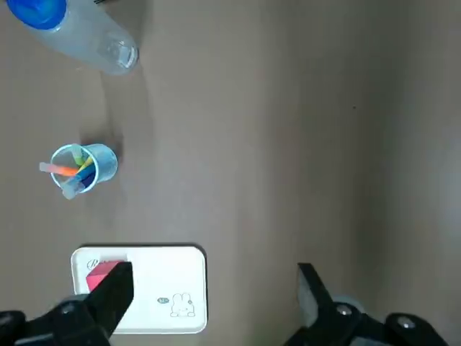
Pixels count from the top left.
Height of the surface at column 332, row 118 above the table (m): 0.000
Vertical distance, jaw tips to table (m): 0.456
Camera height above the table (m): 0.602
